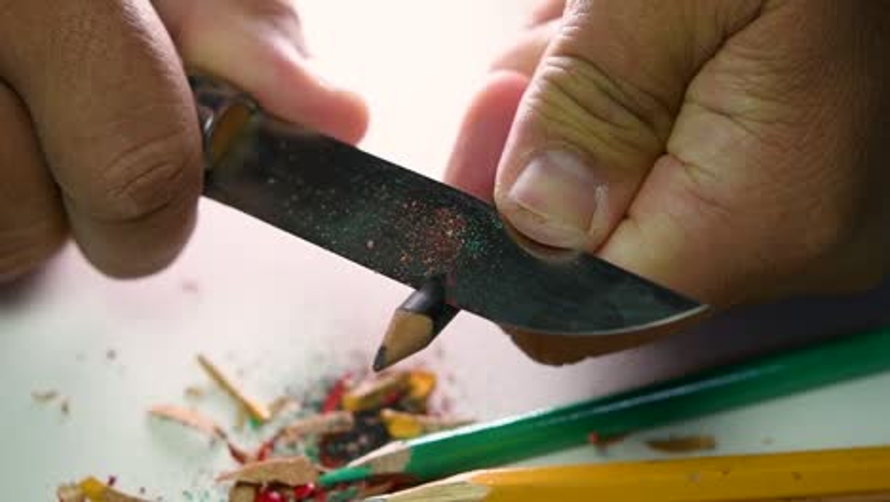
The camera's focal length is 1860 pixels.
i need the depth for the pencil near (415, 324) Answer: Looks like 31 cm.
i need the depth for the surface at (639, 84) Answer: Looks like 32 cm.
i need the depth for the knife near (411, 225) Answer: Looks like 32 cm.
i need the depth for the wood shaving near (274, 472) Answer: Looks like 33 cm.
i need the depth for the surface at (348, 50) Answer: Looks like 44 cm.
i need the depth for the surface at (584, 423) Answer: Looks like 34 cm.
